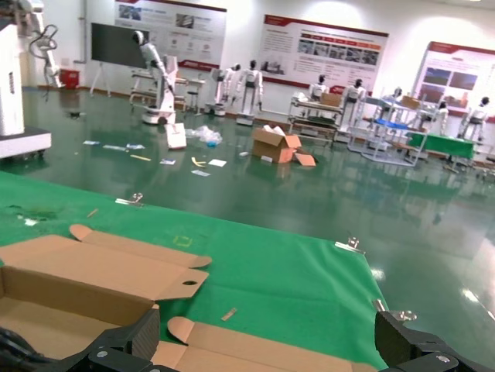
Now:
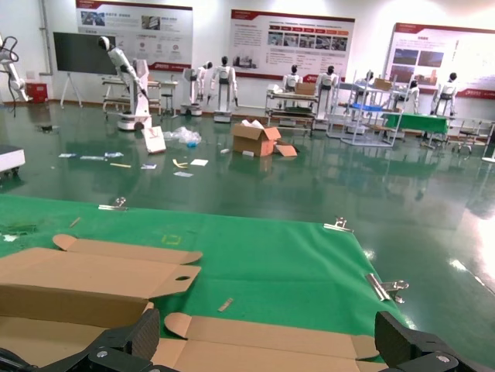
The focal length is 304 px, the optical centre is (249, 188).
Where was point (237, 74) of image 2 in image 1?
[264, 78]
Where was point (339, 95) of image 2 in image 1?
[364, 109]
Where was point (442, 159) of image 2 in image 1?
[464, 184]
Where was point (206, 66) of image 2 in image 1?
[234, 68]
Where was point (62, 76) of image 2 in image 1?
[94, 65]
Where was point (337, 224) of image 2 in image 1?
[349, 243]
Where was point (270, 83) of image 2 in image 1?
[296, 90]
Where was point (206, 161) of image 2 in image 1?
[224, 162]
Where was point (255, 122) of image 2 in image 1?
[277, 128]
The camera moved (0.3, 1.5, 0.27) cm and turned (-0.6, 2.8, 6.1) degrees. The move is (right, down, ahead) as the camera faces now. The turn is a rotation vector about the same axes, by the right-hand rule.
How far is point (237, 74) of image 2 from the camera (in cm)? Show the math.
Match in image 1: (264, 78)
Lens distortion: small
With the camera's turn undone = (264, 78) rotated by (0.6, -2.8, -6.1) degrees = (237, 74)
Shift in x = 237 − 237 = 0 px, too small to triangulate
Estimated depth ≈ 708.4 cm
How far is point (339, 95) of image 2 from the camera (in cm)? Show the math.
Match in image 1: (364, 109)
Lens distortion: small
With the camera's turn undone = (364, 109) rotated by (0.6, -2.8, -6.1) degrees = (339, 96)
Shift in y = 96 − 95 = 1 px, too small to triangulate
Estimated depth ≈ 634.8 cm
